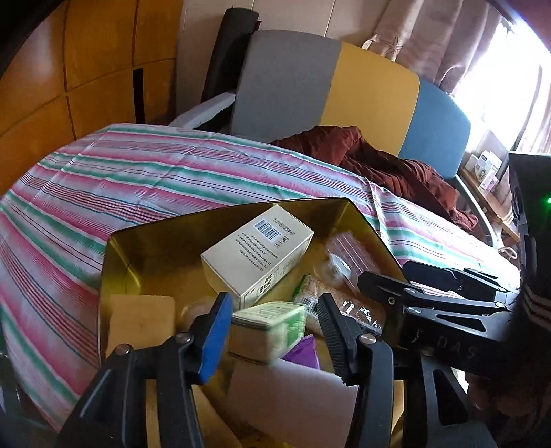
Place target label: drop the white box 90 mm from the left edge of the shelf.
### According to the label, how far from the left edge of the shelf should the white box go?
It should go 90 mm from the left edge of the shelf.

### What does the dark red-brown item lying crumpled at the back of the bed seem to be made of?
It seems to be made of fabric.

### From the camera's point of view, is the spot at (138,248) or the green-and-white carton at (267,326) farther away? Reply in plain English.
As for the green-and-white carton at (267,326) and the spot at (138,248), the farther away is the spot at (138,248).

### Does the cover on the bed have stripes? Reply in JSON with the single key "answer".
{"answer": "yes"}

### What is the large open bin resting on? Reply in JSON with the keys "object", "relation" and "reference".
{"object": "open bin", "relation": "on", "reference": "striped bed cover"}

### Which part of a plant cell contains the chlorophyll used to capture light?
The chloroplasts contain the chlorophyll.

